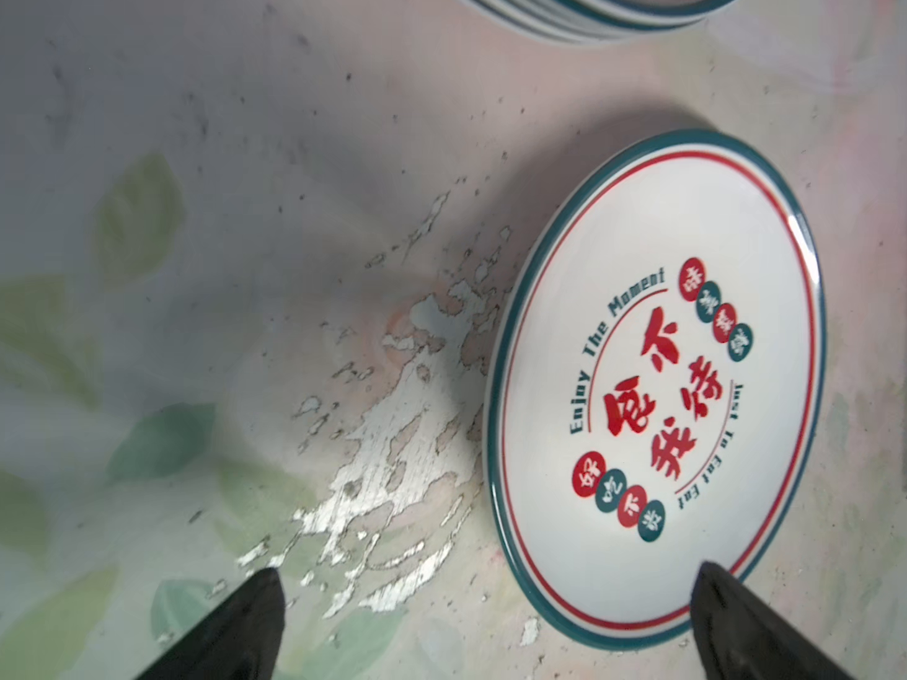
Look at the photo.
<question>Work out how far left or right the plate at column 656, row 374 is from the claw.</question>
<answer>3.1 in right.</answer>
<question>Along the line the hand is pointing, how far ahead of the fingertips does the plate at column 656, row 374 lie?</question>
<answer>4.0 in.</answer>
